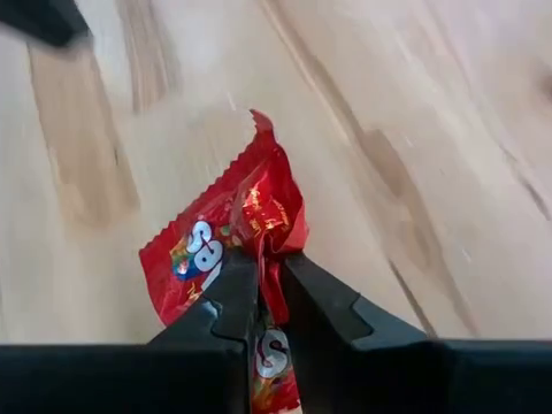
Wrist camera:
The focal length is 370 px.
Between the red packet at (x=217, y=248) and point (x=349, y=17), which is nearer the lens?
red packet at (x=217, y=248)
Tell me: point (x=342, y=328) or point (x=147, y=329), which is nearer the camera?
point (x=342, y=328)
Which one is closer up, point (x=327, y=357) or point (x=491, y=193)?
point (x=327, y=357)
Which is farther from the spot the photo was taken from, point (x=523, y=159) or point (x=231, y=267)?
point (x=523, y=159)
distance from point (x=231, y=267) to point (x=327, y=357) (mm)? Digits only.
32
How much distance lies between the red packet at (x=217, y=248) and point (x=523, y=159), point to point (mm)? Digits only.
117
